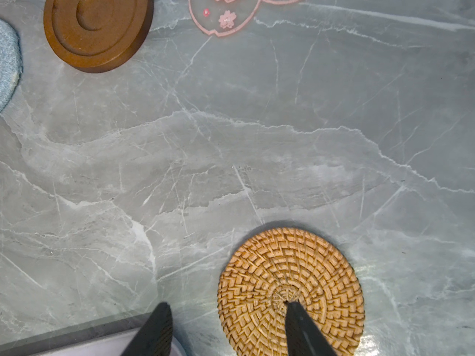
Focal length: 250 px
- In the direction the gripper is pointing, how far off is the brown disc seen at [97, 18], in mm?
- 211 millimetres
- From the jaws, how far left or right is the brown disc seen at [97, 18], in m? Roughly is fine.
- Left: 0.13 metres
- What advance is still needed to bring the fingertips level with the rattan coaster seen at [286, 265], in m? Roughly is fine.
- 0.08 metres
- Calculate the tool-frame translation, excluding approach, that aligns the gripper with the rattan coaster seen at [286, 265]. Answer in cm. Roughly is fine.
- Right: 4 centimetres, down: 6 centimetres
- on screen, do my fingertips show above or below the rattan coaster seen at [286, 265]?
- Below
